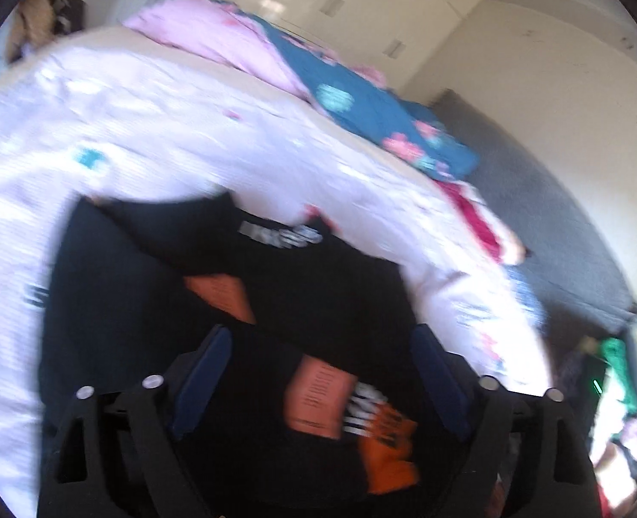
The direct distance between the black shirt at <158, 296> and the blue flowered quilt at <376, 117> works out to 0.978 m.
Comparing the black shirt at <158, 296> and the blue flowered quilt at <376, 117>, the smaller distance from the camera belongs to the black shirt.
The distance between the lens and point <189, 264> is 0.201 m.
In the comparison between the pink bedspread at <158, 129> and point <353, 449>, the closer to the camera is point <353, 449>.
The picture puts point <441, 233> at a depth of 0.657 m.
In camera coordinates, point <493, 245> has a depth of 0.999 m.
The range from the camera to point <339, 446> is 0.169 m.
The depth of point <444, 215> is 0.781 m.
